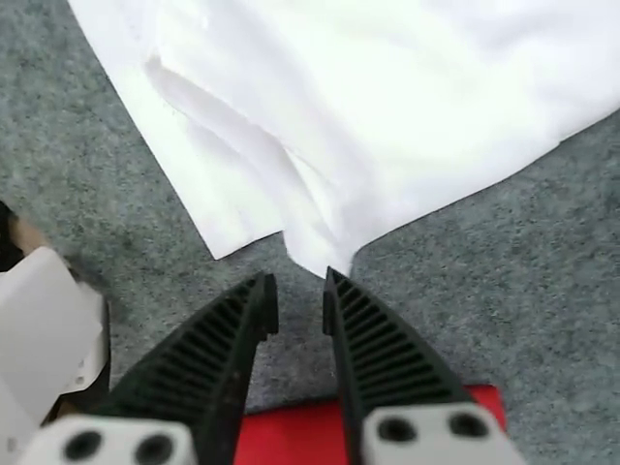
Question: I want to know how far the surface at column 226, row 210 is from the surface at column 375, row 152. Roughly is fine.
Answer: 6 cm

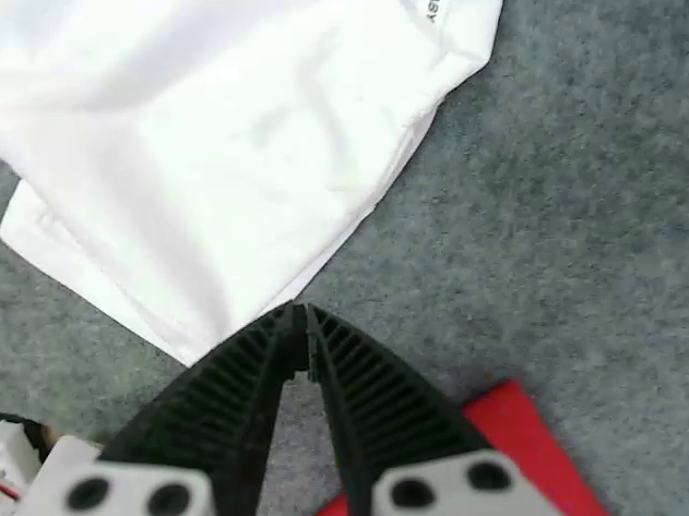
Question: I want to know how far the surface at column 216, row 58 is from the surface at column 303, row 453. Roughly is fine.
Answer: 18 cm

